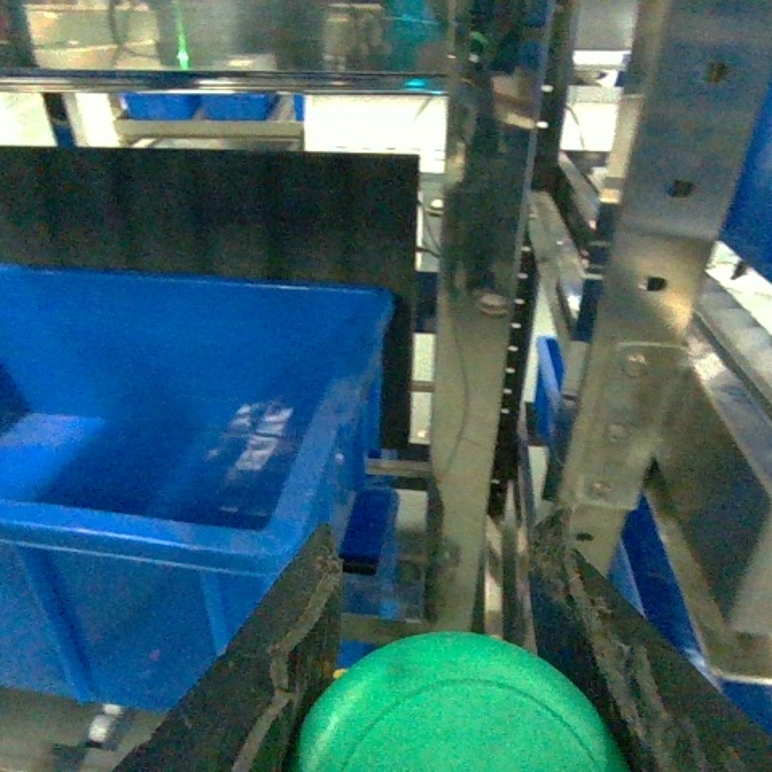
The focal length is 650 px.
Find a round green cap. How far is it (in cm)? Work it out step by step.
Position in the image: (439, 700)
Endpoints: (317, 702), (587, 702)
Size in the image = 587 − 317 = 270 px
Physical size ≈ 3.2 cm
Depth = focal length × physical size / size in the image = 650 × 3.2 / 270 = 7.7 cm
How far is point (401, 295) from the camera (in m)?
0.599
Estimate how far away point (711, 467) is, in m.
0.316
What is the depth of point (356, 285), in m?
0.600
